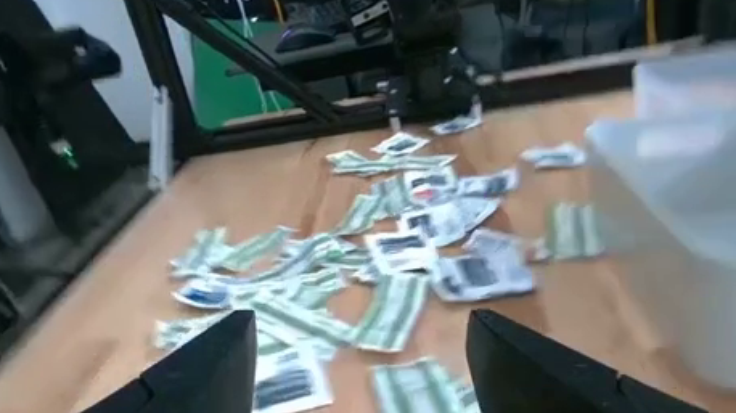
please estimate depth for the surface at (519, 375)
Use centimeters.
About 8.4 cm from the camera.

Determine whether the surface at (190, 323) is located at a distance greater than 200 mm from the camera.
Yep.

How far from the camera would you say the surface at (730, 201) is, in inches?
Approximately 15.9 in.

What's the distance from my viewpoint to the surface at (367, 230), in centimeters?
It's 45.9 cm away.

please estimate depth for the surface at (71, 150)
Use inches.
31.6 in, roughly.

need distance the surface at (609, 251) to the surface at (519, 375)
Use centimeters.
Around 31.7 cm, point to point.

